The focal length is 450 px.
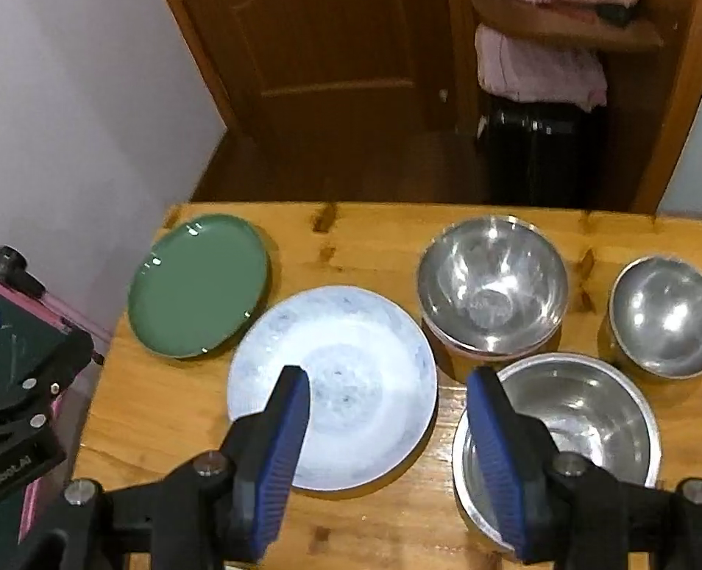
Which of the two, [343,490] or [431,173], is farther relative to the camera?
[431,173]

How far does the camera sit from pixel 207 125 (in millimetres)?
1497

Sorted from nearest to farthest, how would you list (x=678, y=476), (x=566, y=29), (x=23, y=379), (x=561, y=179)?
(x=23, y=379) < (x=678, y=476) < (x=566, y=29) < (x=561, y=179)

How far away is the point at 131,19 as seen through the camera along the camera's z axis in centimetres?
102.4

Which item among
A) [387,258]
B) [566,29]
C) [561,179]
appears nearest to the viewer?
[387,258]

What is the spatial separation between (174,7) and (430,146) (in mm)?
984

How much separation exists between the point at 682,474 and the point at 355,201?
1224 millimetres

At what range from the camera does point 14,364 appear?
56.2cm

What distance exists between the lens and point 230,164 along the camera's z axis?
5.319 feet

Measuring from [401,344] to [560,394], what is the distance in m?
0.140

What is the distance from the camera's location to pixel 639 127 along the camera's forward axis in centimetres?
63.8

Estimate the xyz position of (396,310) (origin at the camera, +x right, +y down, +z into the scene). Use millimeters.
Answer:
(38, 22, 381)

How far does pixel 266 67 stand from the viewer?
1.370m

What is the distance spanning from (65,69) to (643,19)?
4.047 feet

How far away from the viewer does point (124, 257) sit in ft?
3.858

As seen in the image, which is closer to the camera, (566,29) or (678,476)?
(678,476)

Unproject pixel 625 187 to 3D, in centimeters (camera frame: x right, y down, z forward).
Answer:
(53.1, -18.6, 74.2)

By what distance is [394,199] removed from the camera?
1358mm

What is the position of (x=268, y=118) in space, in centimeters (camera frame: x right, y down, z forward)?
(-31.0, -60.8, 156.5)

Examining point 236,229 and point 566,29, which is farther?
point 566,29

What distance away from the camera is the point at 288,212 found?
1.675ft

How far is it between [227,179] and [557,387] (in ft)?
4.860

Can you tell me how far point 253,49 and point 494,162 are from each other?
34.43 inches
